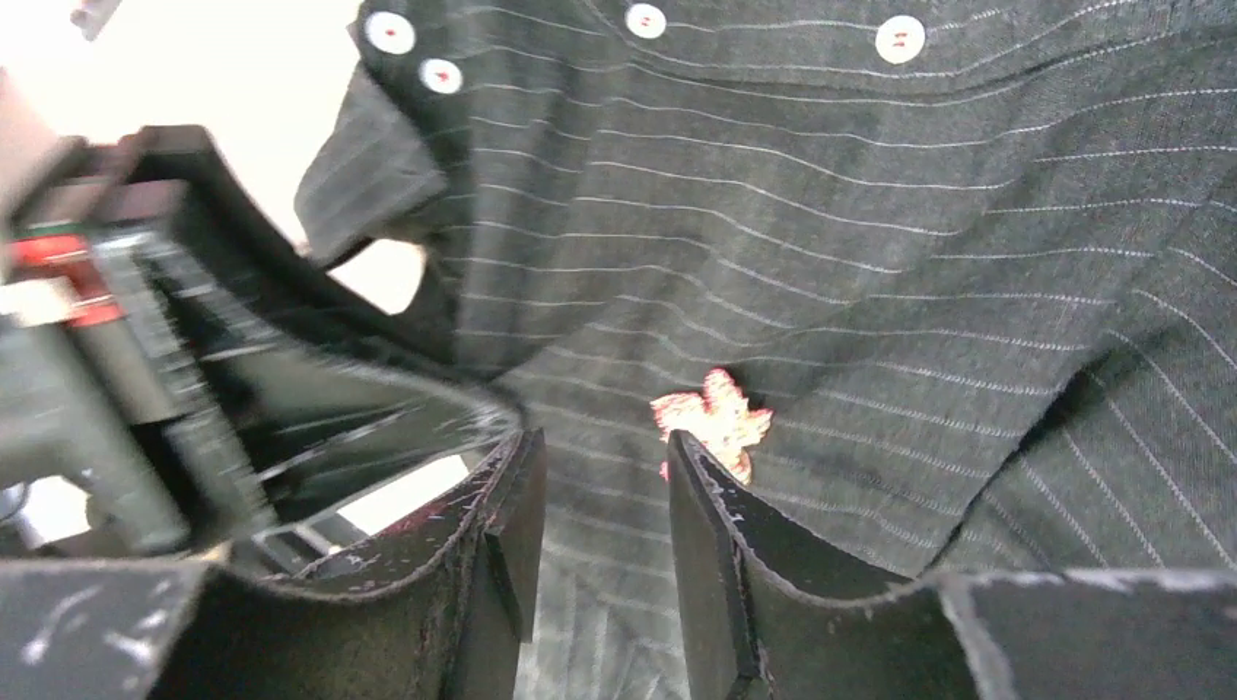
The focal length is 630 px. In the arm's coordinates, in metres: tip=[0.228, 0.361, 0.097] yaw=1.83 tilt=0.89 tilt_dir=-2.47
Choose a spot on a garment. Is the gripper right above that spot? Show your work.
Garment: pixel (916, 236)
Going straight down, the gripper lands at: (700, 399)
Error right in the picture ~ 0.066 m
Error up in the picture ~ 0.050 m
Picture right, in the arm's axes = (cos(yaw), sin(yaw)) = (cos(1.83), sin(1.83)) = (-0.256, 0.967)
Picture up, in the arm's axes = (-sin(yaw), cos(yaw)) = (-0.967, -0.256)
Move = error right * picture right + error up * picture up = 0.066 * (-0.256, 0.967) + 0.050 * (-0.967, -0.256) = (-0.065, 0.051) m
Target = tip + move = (0.228, 0.361) + (-0.065, 0.051) = (0.163, 0.412) m
Length of the move = sqrt((-0.065)**2 + 0.051**2) = 0.083 m
Lined up (within 0.02 m)? 0.083 >= 0.02, so no
